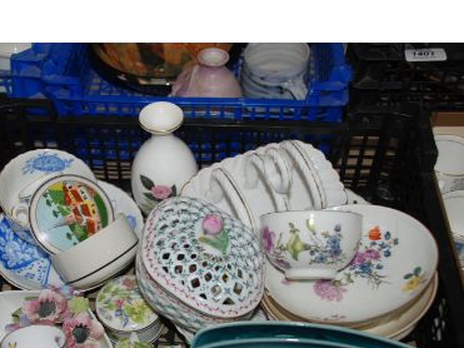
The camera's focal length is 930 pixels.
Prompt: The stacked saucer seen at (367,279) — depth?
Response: Approximately 898 mm.

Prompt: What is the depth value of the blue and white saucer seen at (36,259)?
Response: Approximately 962 mm.

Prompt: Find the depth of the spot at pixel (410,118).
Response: Approximately 949 mm.

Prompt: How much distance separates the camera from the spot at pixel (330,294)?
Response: Approximately 897 mm.

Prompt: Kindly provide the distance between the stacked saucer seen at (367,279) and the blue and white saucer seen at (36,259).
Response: Approximately 336 mm.

